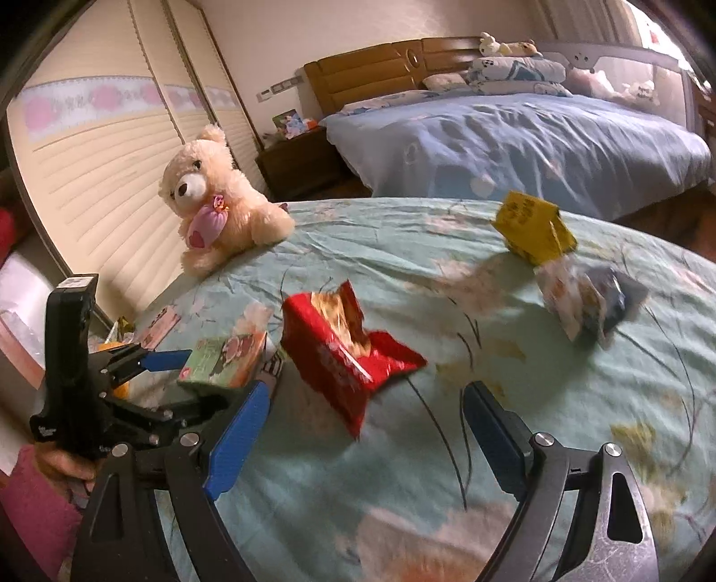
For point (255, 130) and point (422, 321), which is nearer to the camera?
point (422, 321)

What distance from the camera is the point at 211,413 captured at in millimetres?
168

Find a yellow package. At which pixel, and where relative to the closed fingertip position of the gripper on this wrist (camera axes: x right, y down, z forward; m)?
(533, 228), offset (0.119, -0.092, 0.034)

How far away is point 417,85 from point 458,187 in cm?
220.0

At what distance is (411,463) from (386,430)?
0.079 ft

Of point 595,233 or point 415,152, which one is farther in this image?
point 415,152

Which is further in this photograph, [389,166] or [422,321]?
[389,166]

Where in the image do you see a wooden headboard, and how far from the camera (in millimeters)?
[385, 72], 1630 millimeters

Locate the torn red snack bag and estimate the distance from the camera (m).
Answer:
(345,358), 0.126 m

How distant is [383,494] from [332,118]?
82.61 inches

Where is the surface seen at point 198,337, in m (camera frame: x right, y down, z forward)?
(-0.182, 0.033, 0.264)

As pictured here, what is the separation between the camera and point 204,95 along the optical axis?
3.318ft

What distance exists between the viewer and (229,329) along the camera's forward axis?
0.836 ft

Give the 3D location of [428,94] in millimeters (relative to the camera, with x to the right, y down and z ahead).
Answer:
(458, -1516, 1492)

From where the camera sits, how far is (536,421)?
0.11 metres

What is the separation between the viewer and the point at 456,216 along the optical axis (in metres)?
0.27

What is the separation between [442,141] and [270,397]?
417mm

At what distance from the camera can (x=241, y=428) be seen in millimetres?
83

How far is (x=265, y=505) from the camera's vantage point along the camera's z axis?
0.401 feet

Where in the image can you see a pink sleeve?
[31, 511]

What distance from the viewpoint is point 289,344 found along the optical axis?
14.0 centimetres

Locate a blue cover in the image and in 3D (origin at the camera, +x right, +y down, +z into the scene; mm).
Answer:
(515,143), at (235, -253, 325)
